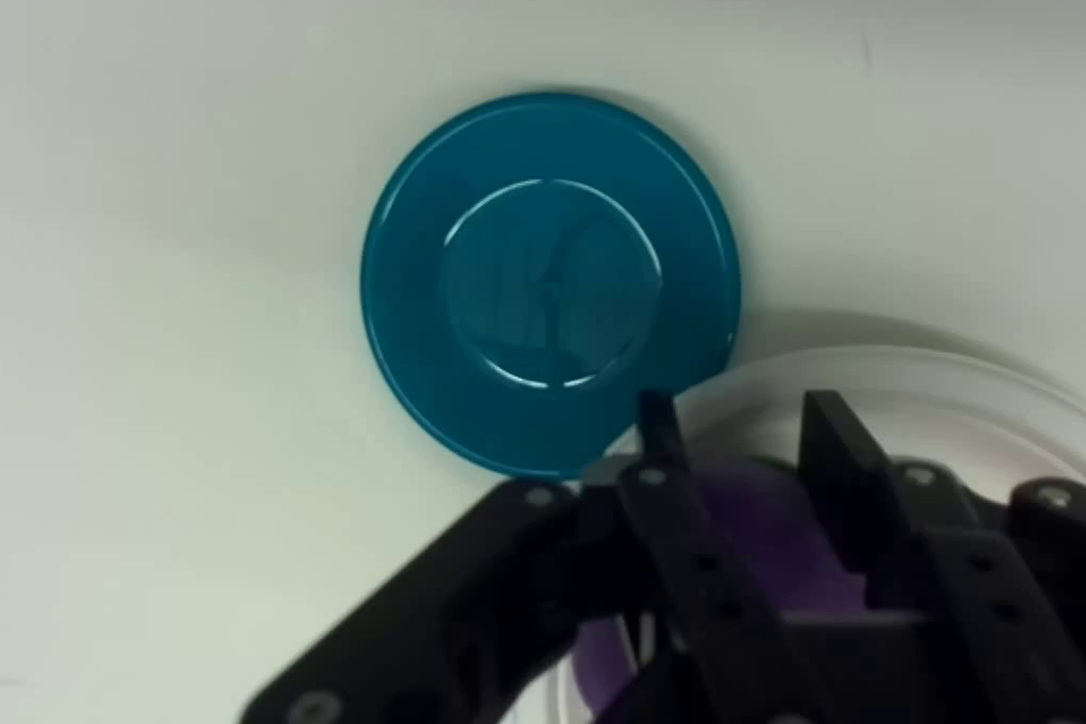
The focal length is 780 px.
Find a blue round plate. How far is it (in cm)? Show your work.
Location: (552, 259)
Opposite edges: (391, 386), (695, 165)
Size in the image = √((695 − 391)² + (386 − 165)²) = 376 px
Actual size ≈ 9.9 cm
Depth = focal length × actual size / size in the image = 780 × 9.9 / 376 = 20.5 cm
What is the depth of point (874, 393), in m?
0.194
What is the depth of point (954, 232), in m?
0.197
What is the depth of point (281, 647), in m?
0.230
